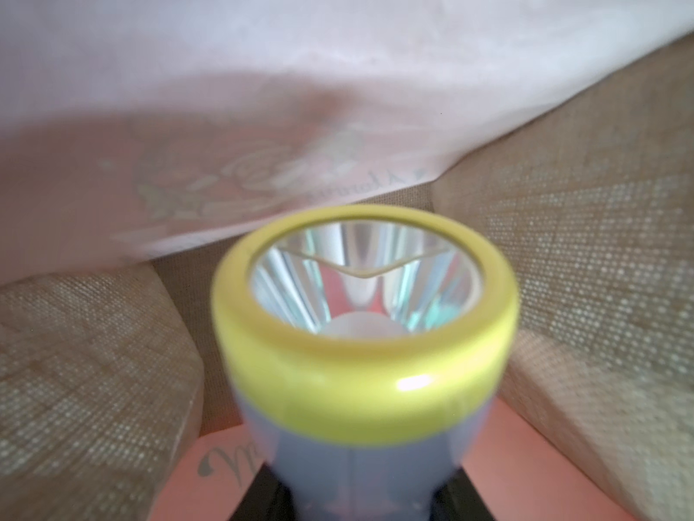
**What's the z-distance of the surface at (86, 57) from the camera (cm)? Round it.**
around 4 centimeters

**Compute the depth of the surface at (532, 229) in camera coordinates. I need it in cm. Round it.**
around 10 centimeters

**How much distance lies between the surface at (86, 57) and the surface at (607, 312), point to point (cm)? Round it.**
around 12 centimeters

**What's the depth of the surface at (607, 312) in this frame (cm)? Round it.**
around 7 centimeters

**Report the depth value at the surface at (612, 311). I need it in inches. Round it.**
around 3 inches

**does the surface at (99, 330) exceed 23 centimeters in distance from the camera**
no

